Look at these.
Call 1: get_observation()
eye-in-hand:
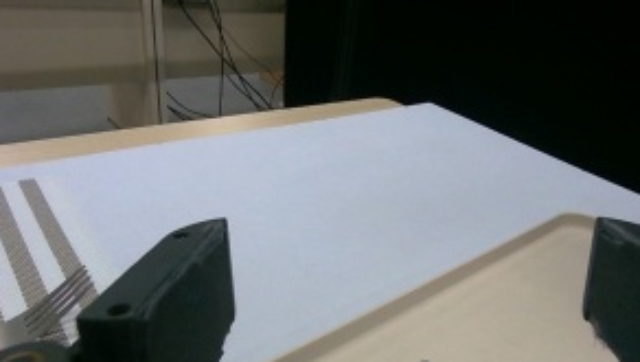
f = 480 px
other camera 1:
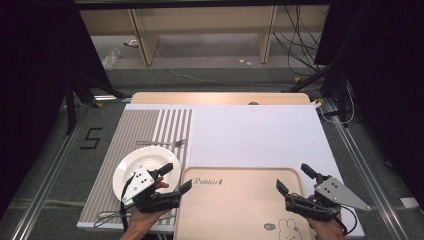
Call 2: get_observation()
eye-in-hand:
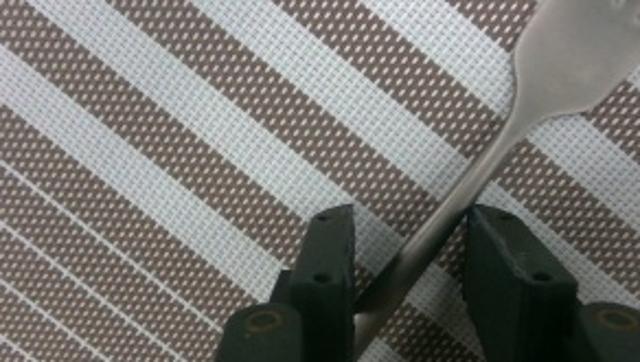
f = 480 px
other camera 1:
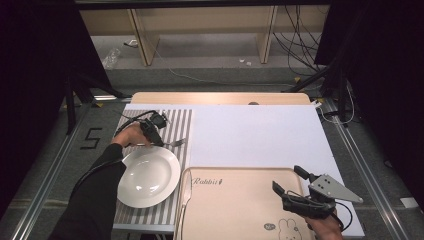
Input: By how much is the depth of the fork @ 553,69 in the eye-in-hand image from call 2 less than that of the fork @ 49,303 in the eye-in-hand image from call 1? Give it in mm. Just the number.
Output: 180
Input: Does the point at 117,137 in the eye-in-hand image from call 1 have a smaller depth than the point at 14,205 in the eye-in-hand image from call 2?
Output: no
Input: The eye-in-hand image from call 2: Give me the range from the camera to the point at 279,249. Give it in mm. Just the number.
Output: 113
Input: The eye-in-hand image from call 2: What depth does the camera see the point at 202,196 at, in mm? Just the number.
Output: 115
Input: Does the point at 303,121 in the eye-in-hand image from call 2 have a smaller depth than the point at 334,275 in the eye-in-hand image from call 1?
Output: yes
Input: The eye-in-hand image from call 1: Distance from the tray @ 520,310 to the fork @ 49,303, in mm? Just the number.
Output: 285
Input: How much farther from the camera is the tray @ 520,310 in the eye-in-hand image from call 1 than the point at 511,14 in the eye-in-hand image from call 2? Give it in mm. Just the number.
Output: 201
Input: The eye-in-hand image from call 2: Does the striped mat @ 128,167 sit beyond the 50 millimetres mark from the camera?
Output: yes
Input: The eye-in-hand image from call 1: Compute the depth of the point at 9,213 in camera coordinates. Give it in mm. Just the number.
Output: 357
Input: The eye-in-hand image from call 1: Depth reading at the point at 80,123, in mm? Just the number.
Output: 2057
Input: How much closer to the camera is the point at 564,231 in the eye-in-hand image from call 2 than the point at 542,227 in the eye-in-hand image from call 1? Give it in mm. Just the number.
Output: 281
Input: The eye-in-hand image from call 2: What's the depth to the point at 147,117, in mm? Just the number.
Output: 115
